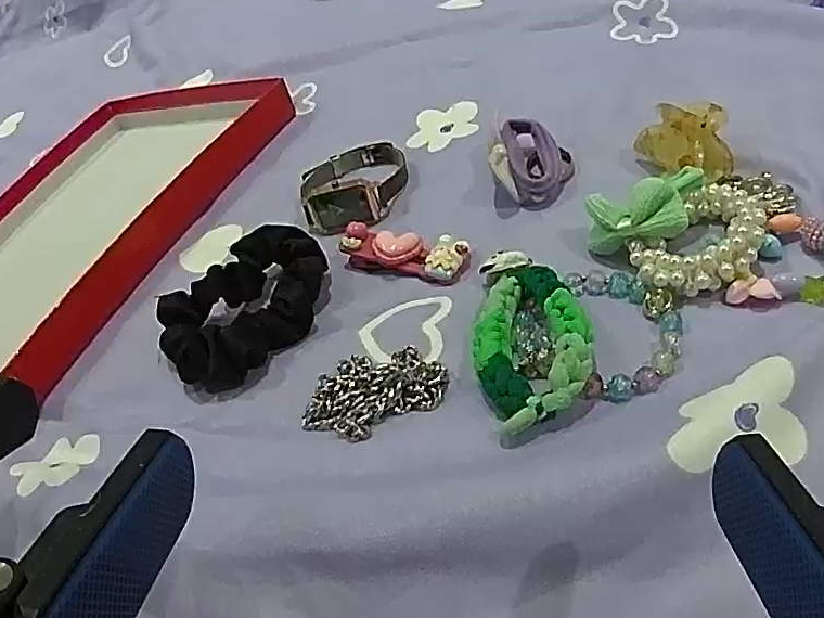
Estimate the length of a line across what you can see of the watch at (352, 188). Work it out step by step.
Real span ≈ 5.5 cm
Endpoints: (302, 200), (408, 175)
Apparent span = sqrt((408 - 302)^2 + (200 - 175)^2) = 109 px
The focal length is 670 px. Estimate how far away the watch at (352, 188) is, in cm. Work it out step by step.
Depth = focal length * real span / apparent span = 670 * 5.5 / 109 = 33.8 cm
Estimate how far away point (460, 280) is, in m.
0.277
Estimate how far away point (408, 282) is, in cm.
28.3
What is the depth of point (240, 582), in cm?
16.9
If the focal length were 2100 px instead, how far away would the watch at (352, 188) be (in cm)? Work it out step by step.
Depth = focal length * real span / apparent span = 2100 * 5.5 / 109 = 106.0 cm
